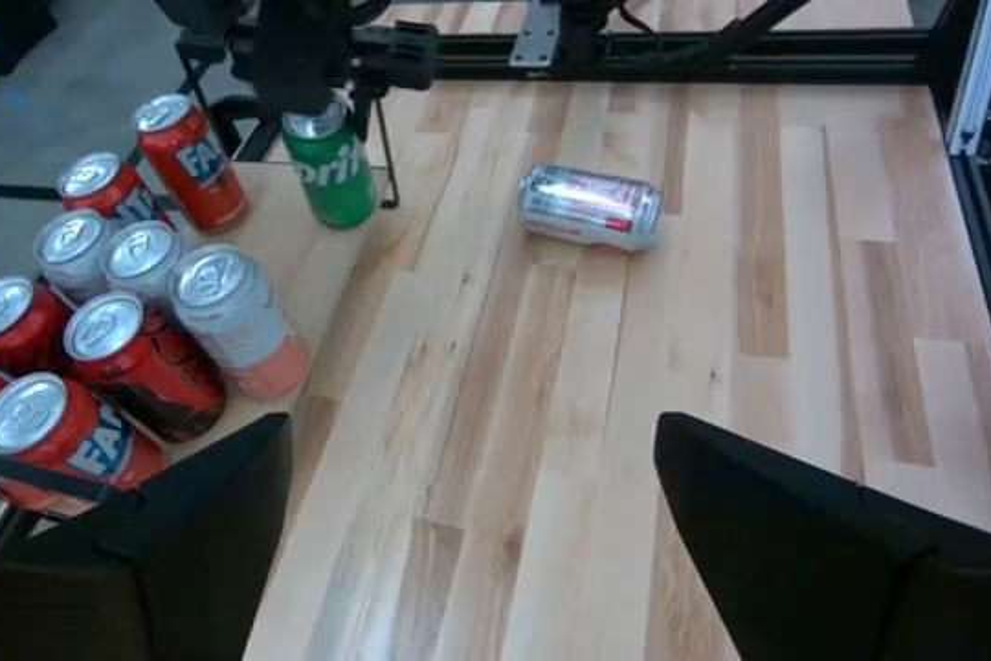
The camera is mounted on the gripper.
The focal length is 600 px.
At its longest, the red can at (184, 155) measures roughly 13.1 cm.
Of the silver can at (74, 237) and the red can at (184, 155), the camera is farther from the red can.
A straight line from the green can at (327, 149) to the silver can at (74, 237) would be 20.8 cm long.
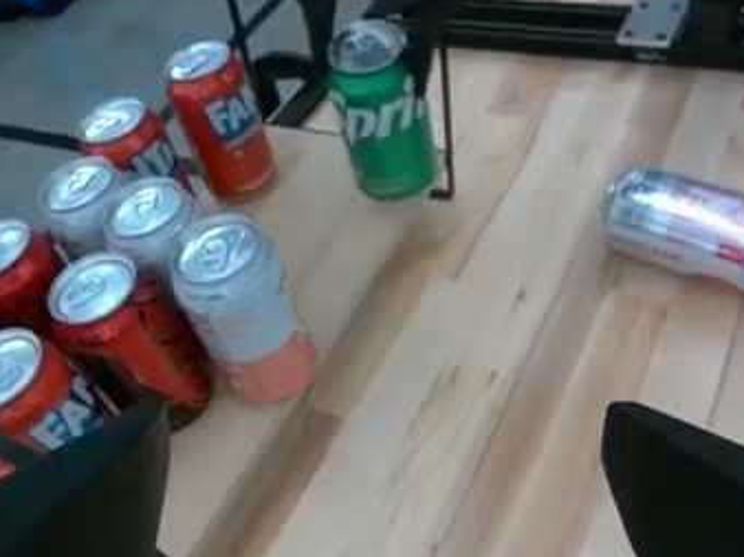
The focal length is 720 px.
At its longest, the green aluminium can at (386, 126) measures roughly 13.0 cm.
A straight line from the red can at (210, 93) to the green aluminium can at (386, 126) would be 15.0 cm long.
